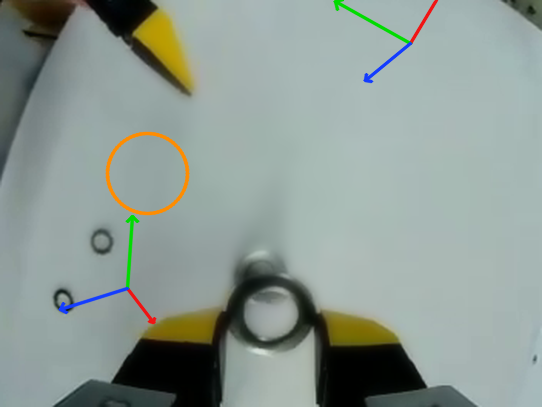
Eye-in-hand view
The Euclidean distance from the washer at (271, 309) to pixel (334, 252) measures 2.5 inches.
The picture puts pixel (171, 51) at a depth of 5.9 inches.
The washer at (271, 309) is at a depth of 9.1 inches.
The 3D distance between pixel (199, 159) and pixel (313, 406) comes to 8.5 inches.
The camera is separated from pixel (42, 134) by 8.5 inches.
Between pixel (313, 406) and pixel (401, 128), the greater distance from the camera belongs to pixel (401, 128).
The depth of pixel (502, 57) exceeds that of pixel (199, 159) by 2.8 inches.
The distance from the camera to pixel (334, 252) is 9.6 inches.
